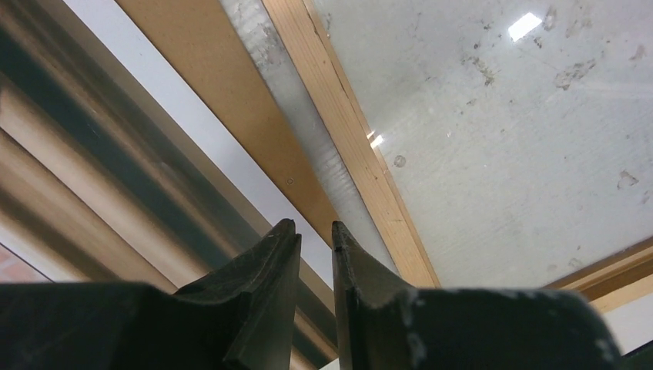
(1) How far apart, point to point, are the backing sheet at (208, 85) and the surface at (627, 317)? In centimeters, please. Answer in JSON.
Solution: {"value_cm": 32.1}
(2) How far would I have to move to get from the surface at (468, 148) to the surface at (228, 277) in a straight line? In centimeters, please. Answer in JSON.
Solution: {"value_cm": 15.0}
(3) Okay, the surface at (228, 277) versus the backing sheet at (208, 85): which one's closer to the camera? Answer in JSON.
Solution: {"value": "surface at (228, 277)"}
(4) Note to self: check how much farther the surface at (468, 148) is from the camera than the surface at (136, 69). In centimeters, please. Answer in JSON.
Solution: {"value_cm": 3.5}
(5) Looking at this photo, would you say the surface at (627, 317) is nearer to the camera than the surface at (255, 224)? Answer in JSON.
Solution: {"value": false}
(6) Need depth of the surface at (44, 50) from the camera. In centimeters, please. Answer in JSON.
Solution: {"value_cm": 14.1}
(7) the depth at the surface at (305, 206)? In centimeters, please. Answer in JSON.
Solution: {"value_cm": 18.0}
